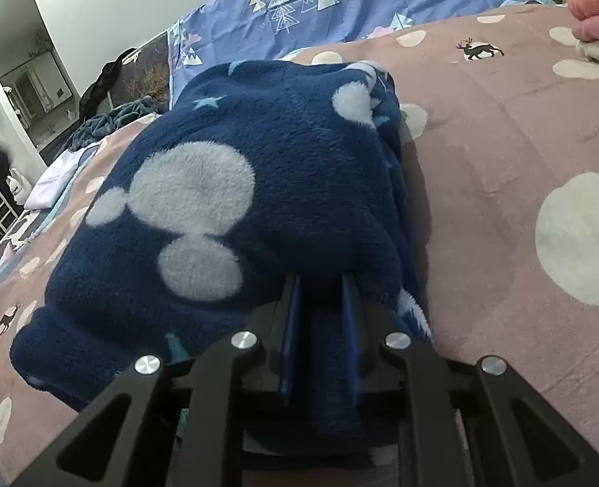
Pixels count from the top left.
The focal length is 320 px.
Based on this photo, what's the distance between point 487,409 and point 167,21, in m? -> 1.692
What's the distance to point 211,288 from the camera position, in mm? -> 119
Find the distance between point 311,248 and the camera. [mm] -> 120
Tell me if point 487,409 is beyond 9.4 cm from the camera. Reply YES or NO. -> NO.
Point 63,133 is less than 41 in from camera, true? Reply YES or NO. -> NO.
